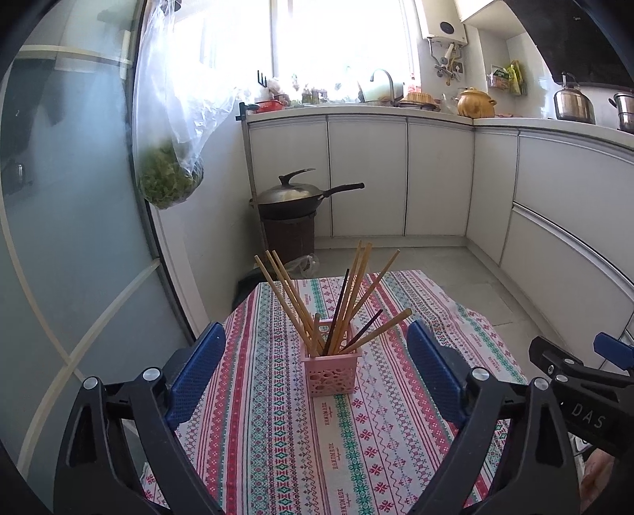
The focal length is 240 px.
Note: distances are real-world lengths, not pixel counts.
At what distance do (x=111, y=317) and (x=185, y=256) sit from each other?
0.734ft

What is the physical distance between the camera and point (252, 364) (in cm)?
38.9

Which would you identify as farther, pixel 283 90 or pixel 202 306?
pixel 283 90

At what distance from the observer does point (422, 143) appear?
3.442 feet

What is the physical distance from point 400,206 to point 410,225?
0.127m

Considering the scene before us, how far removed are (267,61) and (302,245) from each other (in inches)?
55.93

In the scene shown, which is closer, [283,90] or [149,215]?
[149,215]

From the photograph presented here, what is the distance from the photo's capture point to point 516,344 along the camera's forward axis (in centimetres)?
61.1

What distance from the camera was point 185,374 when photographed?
6.8 centimetres

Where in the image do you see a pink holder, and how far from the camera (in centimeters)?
[332, 370], 29.8 centimeters

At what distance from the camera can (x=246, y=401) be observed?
0.320 meters

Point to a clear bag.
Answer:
[170, 174]

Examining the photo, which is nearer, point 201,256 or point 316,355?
point 316,355

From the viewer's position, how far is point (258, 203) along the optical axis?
0.948 metres

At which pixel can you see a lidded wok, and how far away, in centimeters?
(293, 196), 93.7 centimeters

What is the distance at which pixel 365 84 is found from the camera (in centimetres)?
122.6

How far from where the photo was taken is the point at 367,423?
0.279 metres

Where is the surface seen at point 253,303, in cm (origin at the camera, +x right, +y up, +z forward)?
(-14.8, -10.5, 55.5)

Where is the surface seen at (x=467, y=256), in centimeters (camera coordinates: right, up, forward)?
(86.3, 1.7, 121.4)

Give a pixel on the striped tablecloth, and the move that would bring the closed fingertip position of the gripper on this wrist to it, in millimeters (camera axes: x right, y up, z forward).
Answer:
(277, 428), offset (-55, -202, 149)

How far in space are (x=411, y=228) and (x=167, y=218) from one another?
1198mm
